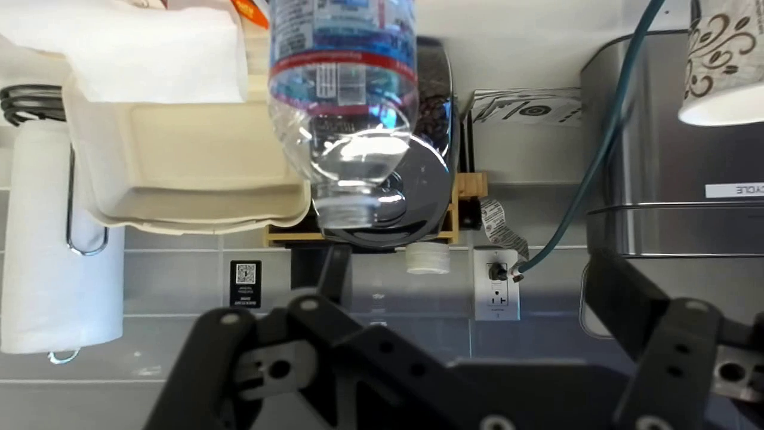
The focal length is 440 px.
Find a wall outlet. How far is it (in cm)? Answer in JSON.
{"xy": [497, 293], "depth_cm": 67.2}
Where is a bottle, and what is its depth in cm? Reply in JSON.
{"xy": [343, 108], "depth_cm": 16.2}
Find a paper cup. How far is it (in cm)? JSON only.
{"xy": [725, 48], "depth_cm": 26.8}
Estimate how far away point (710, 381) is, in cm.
8.3
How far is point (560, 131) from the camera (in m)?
0.683
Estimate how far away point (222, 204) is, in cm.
44.5
